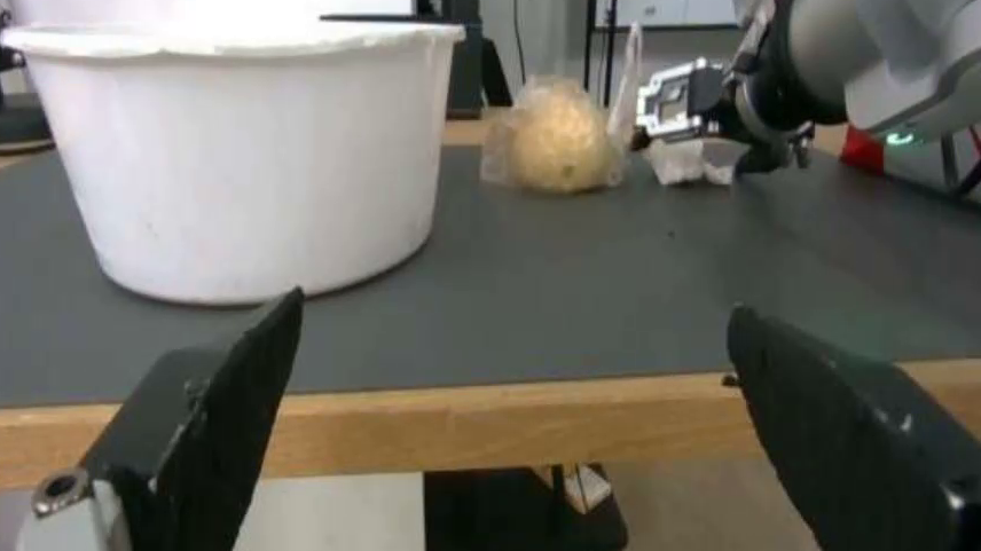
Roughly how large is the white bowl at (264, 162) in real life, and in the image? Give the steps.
True span ≈ 17.2 cm
Endpoints: (65, 165), (438, 160)
Apparent span = √((438 - 65)² + (165 - 160)²) = 373 px
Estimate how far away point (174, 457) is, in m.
0.080
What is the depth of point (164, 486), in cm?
7.7
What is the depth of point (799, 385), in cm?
10.5
